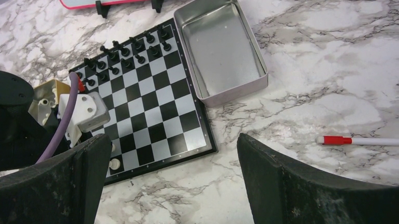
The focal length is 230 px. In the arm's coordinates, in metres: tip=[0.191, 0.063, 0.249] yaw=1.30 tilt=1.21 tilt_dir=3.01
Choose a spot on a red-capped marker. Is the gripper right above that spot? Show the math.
Red-capped marker: pixel (358, 140)
Going straight down, the gripper lands at: (232, 164)
Offset right in the image ≈ 0.174 m
Offset up in the image ≈ 0.023 m
Image right, in the arm's axes = (cos(yaw), sin(yaw)) = (cos(1.30), sin(1.30)) = (0.267, 0.964)
Image up, in the arm's axes = (-sin(yaw), cos(yaw)) = (-0.964, 0.267)
Move = offset right × image right + offset up × image up = 0.174 × (0.267, 0.964) + 0.023 × (-0.964, 0.267) = (0.024, 0.174) m
Goal = tip + move = (0.191, 0.063) + (0.024, 0.174) = (0.215, 0.237) m
Length of the move = √(0.024² + 0.174²) = 0.176 m
Lined up (within 0.02 m)? 0.176 ≥ 0.02, so no
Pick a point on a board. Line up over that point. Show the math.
Board: pixel (167, 104)
Going straight down, the gripper lands at: (232, 164)
Offset right in the image ≈ -0.104 m
Offset up in the image ≈ 0.109 m
Image right, in the arm's axes = (cos(yaw), sin(yaw)) = (cos(1.30), sin(1.30)) = (0.267, 0.964)
Image up, in the arm's axes = (-sin(yaw), cos(yaw)) = (-0.964, 0.267)
Move = offset right × image right + offset up × image up = -0.104 × (0.267, 0.964) + 0.109 × (-0.964, 0.267) = (-0.133, -0.071) m
Goal = tip + move = (0.191, 0.063) + (-0.133, -0.071) = (0.058, -0.008) m
Length of the move = √((-0.133)² + (-0.071)²) = 0.151 m
Lined up to begin with (within 0.02 m)? 0.151 ≥ 0.02, so no
